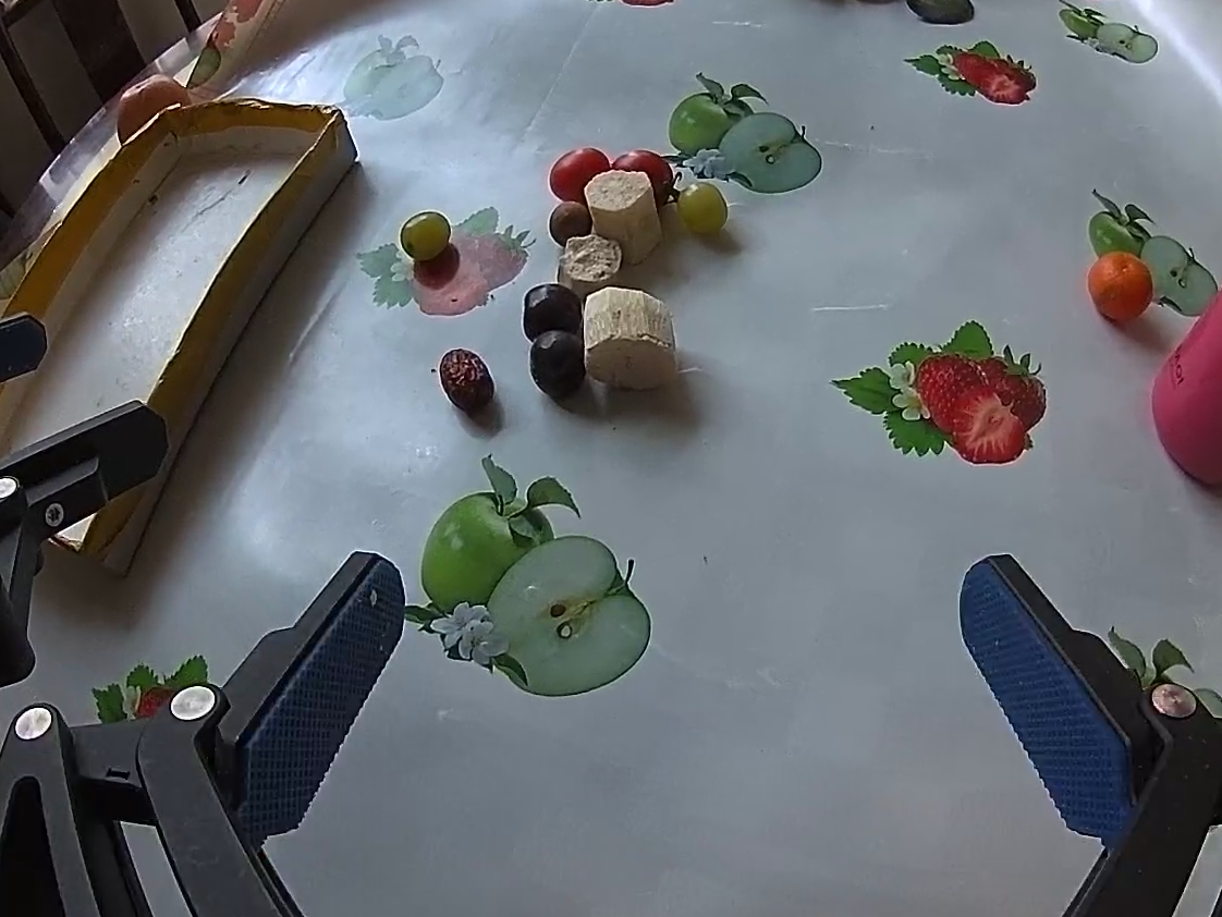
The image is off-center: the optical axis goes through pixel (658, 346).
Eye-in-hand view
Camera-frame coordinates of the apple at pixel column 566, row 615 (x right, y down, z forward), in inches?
-1.6, 3.5, 8.7
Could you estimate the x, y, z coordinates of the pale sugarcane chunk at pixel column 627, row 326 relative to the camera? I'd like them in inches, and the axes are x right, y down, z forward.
-0.8, -0.6, 10.1
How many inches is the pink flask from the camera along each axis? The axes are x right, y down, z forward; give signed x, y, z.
8.8, 0.8, 8.6
